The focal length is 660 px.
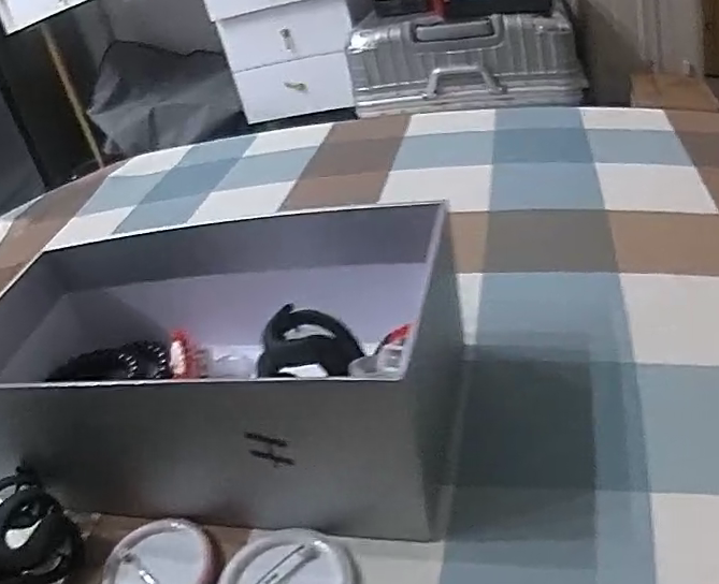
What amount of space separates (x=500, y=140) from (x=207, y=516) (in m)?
0.33

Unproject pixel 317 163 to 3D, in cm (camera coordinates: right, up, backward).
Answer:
(-2.8, 9.1, -46.0)

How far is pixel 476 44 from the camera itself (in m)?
1.27

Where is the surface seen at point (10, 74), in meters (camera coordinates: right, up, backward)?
(-1.015, 0.716, -1.735)

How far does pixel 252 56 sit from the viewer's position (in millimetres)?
1630

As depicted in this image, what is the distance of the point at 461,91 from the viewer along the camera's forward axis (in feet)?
4.36

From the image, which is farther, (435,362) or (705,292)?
(705,292)

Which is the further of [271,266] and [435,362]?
[271,266]

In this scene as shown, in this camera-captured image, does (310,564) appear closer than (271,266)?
Yes

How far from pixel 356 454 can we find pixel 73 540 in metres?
0.11

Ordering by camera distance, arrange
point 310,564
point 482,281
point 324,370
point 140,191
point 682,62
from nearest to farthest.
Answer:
point 310,564
point 324,370
point 482,281
point 140,191
point 682,62

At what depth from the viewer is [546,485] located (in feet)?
0.65

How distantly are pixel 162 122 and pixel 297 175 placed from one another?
1498 millimetres

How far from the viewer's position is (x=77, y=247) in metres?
0.28

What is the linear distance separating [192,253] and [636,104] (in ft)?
3.96

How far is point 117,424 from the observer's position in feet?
0.61

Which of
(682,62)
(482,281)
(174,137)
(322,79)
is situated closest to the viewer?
(482,281)

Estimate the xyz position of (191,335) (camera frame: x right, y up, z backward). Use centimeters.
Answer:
(-7.4, -1.8, -28.8)

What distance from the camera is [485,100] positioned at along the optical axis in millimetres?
1326

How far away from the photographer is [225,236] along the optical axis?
0.26 meters

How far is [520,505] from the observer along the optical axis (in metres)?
0.19

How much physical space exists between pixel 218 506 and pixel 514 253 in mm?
188
